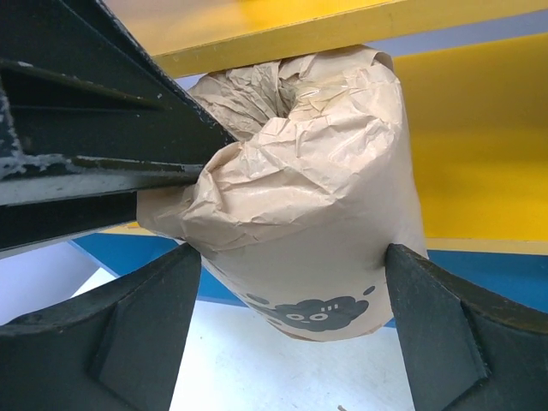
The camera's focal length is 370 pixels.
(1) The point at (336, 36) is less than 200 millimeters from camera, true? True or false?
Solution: True.
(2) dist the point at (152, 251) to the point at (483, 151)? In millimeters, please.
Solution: Going straight from the point at (152, 251) to the point at (483, 151) covers 398 millimeters.
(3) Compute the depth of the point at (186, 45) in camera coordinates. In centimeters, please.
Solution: The estimated depth of the point at (186, 45) from the camera is 15.6 centimeters.
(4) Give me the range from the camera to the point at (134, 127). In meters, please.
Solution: The camera is separated from the point at (134, 127) by 0.107 meters.
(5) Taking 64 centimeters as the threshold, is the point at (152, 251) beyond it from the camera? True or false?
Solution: False.
